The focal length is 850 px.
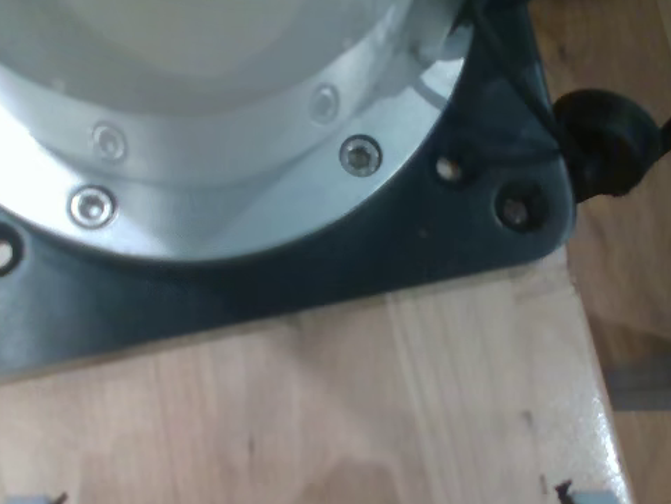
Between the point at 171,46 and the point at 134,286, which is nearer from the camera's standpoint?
the point at 171,46

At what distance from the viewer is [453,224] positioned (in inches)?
7.15

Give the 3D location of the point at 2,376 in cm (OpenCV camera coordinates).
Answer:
(-6.6, 2.5, 16.8)

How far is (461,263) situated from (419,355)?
0.02 m

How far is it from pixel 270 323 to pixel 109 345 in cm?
3.3

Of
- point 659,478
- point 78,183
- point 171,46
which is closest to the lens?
point 171,46

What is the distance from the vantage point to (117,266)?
6.84 inches

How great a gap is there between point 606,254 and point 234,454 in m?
0.96

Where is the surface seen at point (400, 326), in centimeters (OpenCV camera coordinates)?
(1.4, 1.6, 18.3)

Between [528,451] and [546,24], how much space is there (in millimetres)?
1006

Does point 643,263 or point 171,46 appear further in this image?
point 643,263

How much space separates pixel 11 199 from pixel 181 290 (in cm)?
3.7

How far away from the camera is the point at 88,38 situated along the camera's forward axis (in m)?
0.12

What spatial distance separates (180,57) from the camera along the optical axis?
121 mm

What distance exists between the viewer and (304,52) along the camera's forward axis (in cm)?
13.2

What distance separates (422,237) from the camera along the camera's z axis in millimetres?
181

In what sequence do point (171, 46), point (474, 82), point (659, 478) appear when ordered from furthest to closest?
point (659, 478)
point (474, 82)
point (171, 46)

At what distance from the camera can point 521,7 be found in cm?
18.4

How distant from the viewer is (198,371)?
0.18 metres

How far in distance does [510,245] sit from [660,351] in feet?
3.12

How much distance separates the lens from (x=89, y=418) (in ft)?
0.57

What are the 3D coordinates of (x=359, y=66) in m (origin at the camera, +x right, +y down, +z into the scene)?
(0.004, -0.033, 0.153)
